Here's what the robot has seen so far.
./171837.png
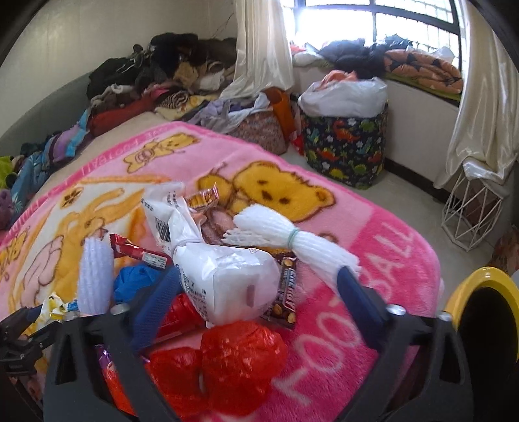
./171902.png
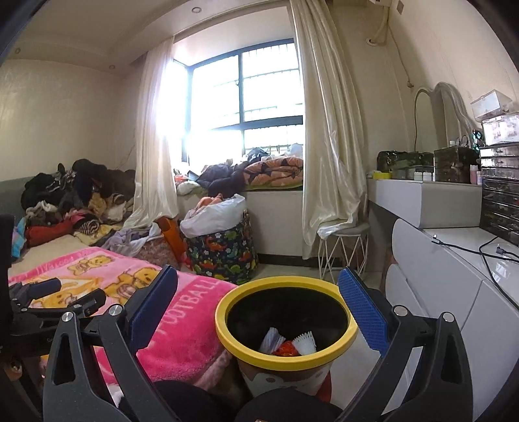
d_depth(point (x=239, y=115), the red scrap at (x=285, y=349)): 76.4 inches
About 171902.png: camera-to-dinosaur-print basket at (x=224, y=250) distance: 52.5 inches
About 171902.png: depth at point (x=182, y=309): 15.0 inches
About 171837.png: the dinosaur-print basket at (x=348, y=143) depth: 35.7 inches
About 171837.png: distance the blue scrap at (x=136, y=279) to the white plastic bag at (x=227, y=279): 4.3 inches
